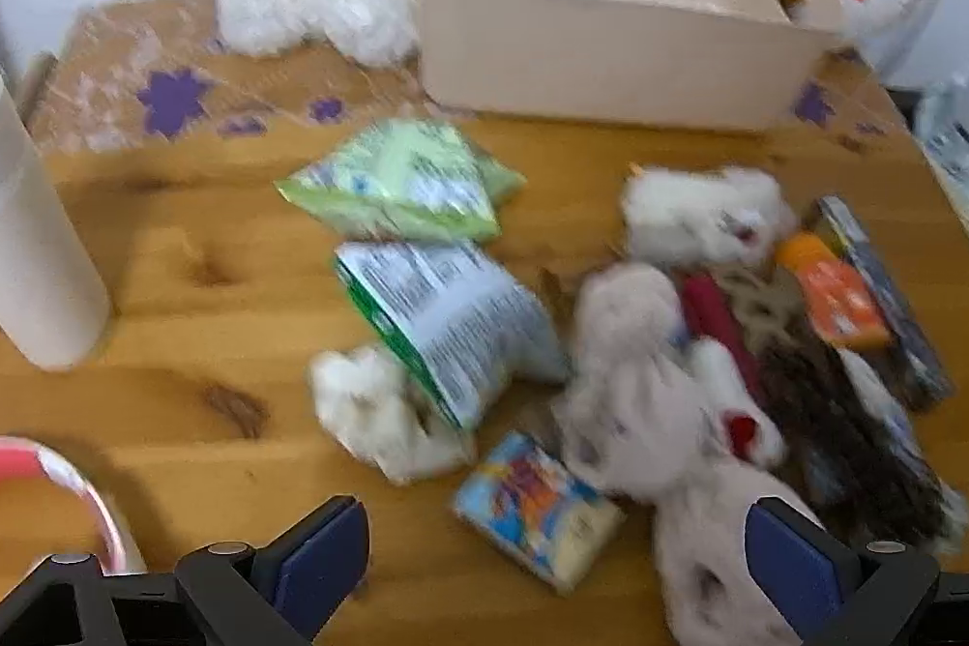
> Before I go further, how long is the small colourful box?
Around 2.9 inches, longest side.
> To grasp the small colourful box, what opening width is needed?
I'd put it at 2.1 inches.
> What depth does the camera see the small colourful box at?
About 13.7 inches from the camera.
